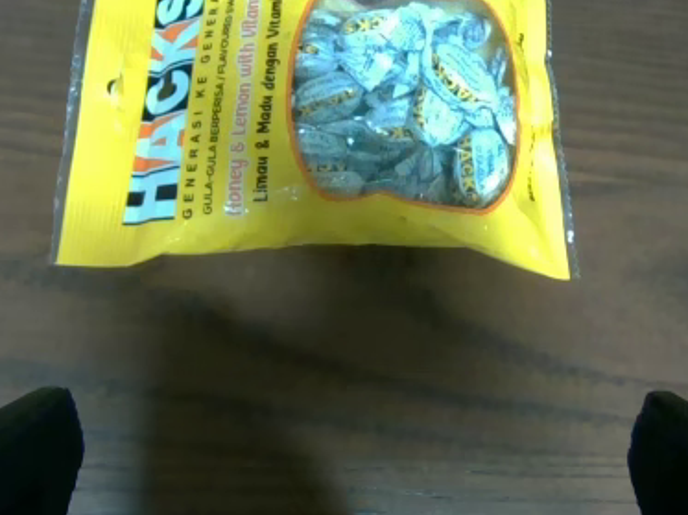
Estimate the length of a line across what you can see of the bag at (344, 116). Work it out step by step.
Actual size ≈ 16.6 cm
Endpoints: (69, 109), (555, 122)
Apparent size = sqrt((555 - 69)^2 + (122 - 109)^2) = 486 px
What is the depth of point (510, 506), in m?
0.184
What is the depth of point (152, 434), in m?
0.182
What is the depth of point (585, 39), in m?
0.249
